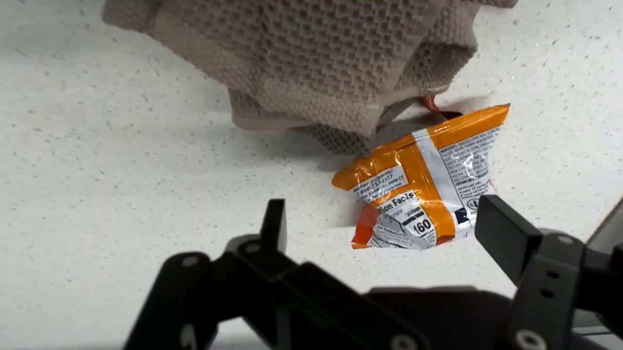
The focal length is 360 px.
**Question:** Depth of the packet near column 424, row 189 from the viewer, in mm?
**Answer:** 231 mm.

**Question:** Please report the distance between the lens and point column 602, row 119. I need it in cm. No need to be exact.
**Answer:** 26 cm.

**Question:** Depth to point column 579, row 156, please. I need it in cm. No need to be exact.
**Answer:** 28 cm.

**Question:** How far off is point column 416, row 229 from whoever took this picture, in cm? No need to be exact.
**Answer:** 24 cm.

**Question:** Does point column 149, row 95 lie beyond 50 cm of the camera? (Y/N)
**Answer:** N.

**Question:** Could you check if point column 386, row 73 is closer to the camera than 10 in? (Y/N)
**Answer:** Y.

